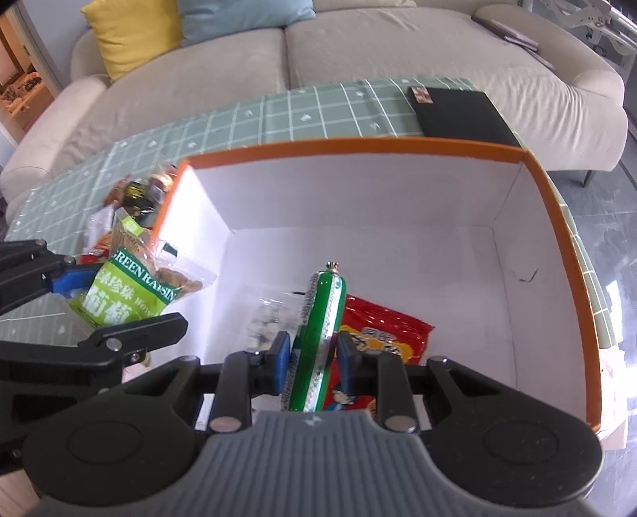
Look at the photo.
1. nearer the camera? the orange box @ (557, 223) or the green sausage stick @ (321, 338)
(1) the green sausage stick (2) the orange box
1
2. Estimate the distance from the camera to the point at (518, 283).
(1) 3.3 centimetres (2) 22.4 centimetres (3) 11.8 centimetres (4) 6.2 centimetres
2
3. Report the depth value at the point at (193, 393).
(1) 72.4 centimetres (2) 7.6 centimetres (3) 34.1 centimetres (4) 16.1 centimetres
2
4. Work out how far the point at (419, 375) is from the camera's viewpoint.
(1) 2.3 centimetres (2) 3.6 centimetres (3) 5.5 centimetres (4) 8.4 centimetres
4
5. Range to the point at (474, 72)?
(1) 27.0 centimetres (2) 15.7 centimetres (3) 46.4 centimetres (4) 9.1 centimetres
3
6. Estimate the distance from the camera to the point at (233, 362).
(1) 8.6 centimetres (2) 2.4 centimetres (3) 4.6 centimetres
1
7. Using depth, how far is the green sausage stick @ (321, 338) from the orange box @ (557, 223)?
(1) 28.6 centimetres (2) 12.2 centimetres (3) 18.7 centimetres
3
8. Which one is closer up, the point at (248, 248) or the point at (475, 106)?
(1) the point at (248, 248) (2) the point at (475, 106)
1
